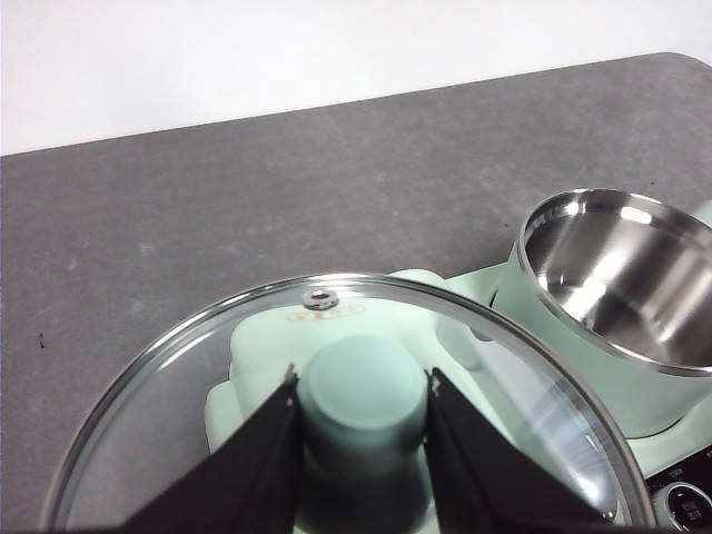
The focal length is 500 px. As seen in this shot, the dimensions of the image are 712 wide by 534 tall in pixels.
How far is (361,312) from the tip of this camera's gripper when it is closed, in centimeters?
5.5

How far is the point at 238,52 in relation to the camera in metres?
0.598

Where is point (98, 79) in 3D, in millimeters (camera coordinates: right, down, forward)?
(-290, -206, 554)

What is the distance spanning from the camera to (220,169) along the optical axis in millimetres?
584

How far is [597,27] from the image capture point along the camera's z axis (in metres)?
0.804

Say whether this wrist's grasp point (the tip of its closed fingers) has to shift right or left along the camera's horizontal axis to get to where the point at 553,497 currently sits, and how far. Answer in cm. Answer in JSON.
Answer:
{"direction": "right", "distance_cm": 2.7}

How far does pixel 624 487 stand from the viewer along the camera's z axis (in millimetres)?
145

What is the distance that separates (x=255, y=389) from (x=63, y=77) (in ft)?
1.735

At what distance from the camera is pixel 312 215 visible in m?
0.544

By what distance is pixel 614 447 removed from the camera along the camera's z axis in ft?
0.502

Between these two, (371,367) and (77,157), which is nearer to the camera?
(371,367)

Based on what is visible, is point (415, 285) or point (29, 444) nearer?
point (415, 285)

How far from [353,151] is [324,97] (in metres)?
0.113

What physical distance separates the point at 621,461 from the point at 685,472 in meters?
0.228

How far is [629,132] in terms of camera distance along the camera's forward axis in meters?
0.710

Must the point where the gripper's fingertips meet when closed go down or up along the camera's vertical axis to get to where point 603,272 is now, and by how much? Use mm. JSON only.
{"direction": "up", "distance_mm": 23}

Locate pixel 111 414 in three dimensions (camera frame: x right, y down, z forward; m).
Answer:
(-0.075, 0.044, 0.152)

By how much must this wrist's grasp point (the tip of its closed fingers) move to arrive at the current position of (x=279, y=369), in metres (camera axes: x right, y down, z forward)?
(-0.028, 0.007, 0.036)

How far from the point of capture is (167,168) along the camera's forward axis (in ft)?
1.894

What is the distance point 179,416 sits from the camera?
0.162m

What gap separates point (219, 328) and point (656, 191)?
0.617 m

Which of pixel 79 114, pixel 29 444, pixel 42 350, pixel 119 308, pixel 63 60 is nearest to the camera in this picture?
pixel 29 444

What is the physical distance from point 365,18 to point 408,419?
2.069 ft

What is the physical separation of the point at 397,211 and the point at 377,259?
7.8 centimetres

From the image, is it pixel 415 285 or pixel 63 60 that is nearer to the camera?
pixel 415 285

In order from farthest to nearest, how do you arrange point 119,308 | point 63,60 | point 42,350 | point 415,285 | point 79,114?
point 79,114, point 63,60, point 119,308, point 42,350, point 415,285

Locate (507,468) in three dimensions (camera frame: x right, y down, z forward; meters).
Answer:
(0.022, 0.031, 0.078)
